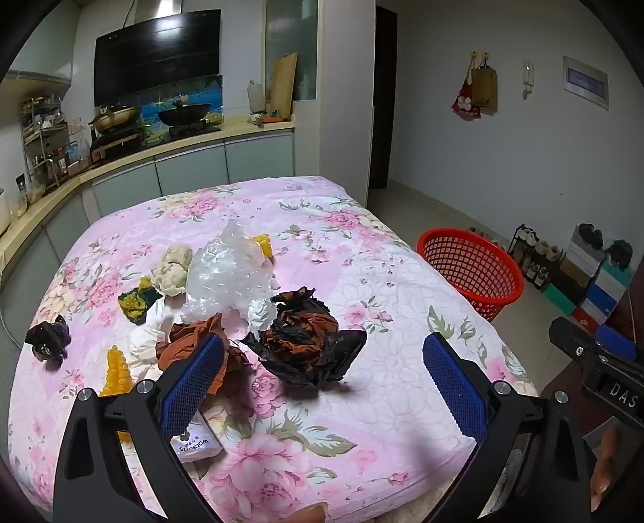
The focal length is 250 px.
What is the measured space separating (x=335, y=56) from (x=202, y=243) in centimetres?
103.6

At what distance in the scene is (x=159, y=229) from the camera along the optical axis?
39.4 cm

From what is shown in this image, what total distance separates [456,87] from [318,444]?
2346 millimetres

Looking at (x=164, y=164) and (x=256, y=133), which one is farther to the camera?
(x=256, y=133)

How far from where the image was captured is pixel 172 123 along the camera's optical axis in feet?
3.32

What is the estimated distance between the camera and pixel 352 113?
1024mm

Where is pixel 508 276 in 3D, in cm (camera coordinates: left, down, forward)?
(-34.4, 1.7, 36.0)

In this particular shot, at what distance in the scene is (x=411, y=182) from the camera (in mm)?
2326

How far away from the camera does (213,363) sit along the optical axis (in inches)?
3.78

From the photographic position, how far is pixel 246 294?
22.3 centimetres

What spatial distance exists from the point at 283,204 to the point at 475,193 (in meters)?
1.94

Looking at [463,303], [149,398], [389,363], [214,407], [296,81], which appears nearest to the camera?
[149,398]

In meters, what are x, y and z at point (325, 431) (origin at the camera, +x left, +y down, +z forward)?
(-0.003, 0.121, 0.155)

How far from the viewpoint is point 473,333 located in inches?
8.88

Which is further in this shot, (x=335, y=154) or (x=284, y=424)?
(x=335, y=154)

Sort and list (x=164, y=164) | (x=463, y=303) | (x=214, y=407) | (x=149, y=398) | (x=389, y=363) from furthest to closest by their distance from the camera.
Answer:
(x=164, y=164), (x=463, y=303), (x=389, y=363), (x=214, y=407), (x=149, y=398)

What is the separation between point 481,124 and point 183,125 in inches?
82.58

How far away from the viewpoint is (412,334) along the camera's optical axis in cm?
22.9

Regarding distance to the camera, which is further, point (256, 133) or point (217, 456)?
point (256, 133)

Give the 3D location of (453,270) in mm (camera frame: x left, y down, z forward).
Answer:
(-280, 7, 476)

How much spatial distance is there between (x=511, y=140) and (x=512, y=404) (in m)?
2.06

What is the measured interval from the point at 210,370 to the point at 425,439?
0.16 metres

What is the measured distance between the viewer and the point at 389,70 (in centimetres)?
177.1
